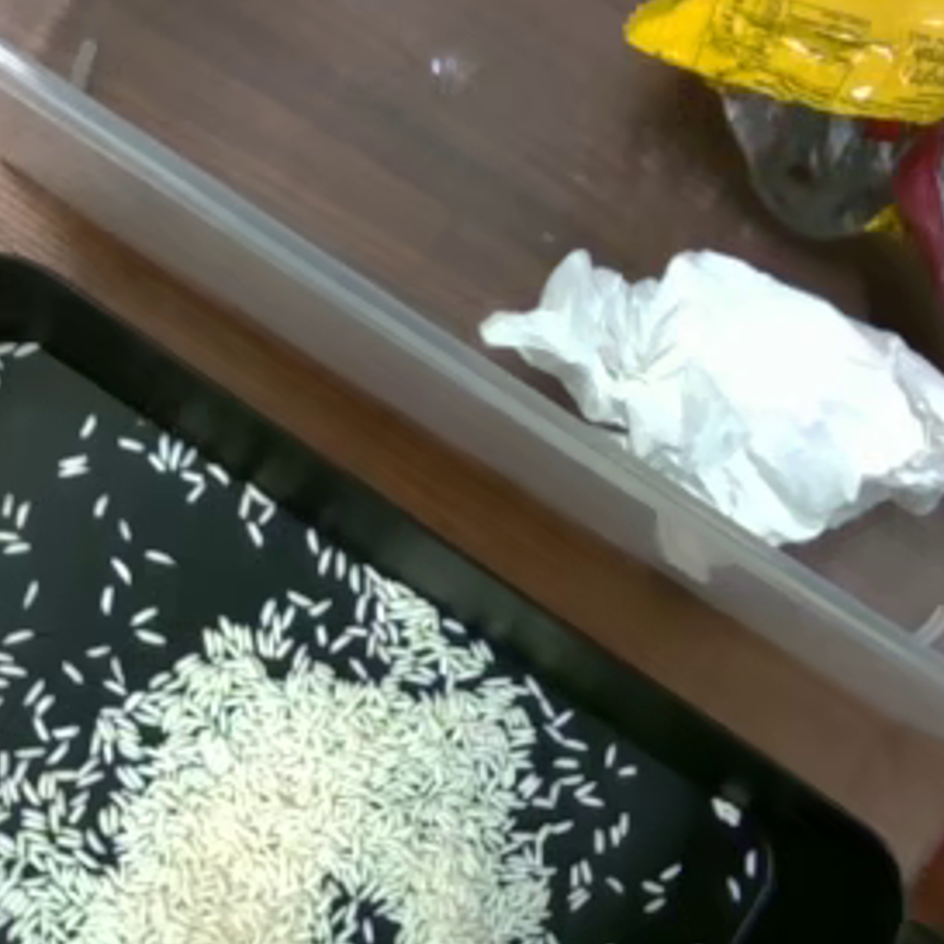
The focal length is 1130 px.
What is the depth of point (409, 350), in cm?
18.8
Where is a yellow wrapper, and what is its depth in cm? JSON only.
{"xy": [817, 36], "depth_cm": 25.2}
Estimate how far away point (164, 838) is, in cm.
26.9
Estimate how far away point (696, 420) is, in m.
0.255
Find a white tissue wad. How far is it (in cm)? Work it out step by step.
Location: (772, 402)
Endpoints: (565, 259), (928, 507)
Size in pixels = sqrt((928 - 565)^2 + (507 - 259)^2) = 440 px
Actual size ≈ 10.4 cm
Distance from the camera = focal length * actual size / size in pixels = 1130 * 10.4 / 440 = 26.7 cm
